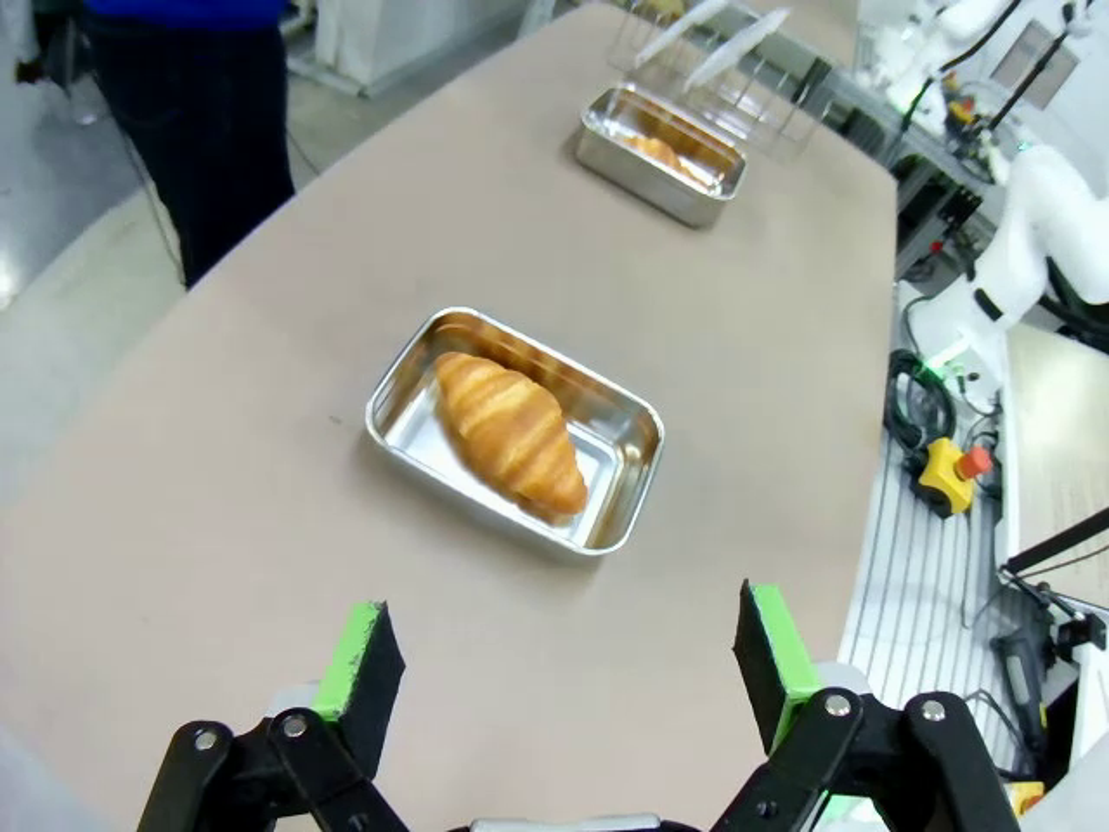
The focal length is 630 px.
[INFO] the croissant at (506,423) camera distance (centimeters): 41.7
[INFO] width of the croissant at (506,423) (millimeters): 72
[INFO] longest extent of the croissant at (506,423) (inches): 4.3
